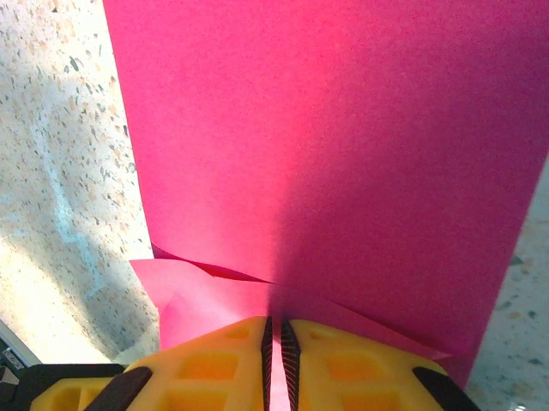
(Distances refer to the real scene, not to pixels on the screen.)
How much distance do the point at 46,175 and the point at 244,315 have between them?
0.119 metres

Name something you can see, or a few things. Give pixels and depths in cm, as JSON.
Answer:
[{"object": "paper", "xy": [342, 145], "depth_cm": 6.4}]

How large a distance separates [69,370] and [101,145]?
9.9 centimetres

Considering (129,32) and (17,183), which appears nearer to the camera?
(129,32)

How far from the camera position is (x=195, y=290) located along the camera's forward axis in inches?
4.30

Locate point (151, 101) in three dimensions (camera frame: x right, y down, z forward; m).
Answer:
(-0.034, -0.029, 0.090)

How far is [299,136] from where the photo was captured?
6.9cm

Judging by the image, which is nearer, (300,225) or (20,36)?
(300,225)

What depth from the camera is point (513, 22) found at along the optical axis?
4.4 centimetres

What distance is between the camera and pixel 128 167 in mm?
110

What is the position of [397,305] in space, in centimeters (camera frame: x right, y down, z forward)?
(2.5, 2.0, 6.9)

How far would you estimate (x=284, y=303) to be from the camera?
0.088m

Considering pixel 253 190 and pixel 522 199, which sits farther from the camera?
pixel 253 190

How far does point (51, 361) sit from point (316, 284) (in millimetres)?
315

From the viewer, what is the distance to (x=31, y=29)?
0.381 ft

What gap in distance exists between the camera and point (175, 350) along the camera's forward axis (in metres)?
0.069

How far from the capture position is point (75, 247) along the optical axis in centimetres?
16.2

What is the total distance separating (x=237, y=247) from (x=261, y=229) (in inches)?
0.45
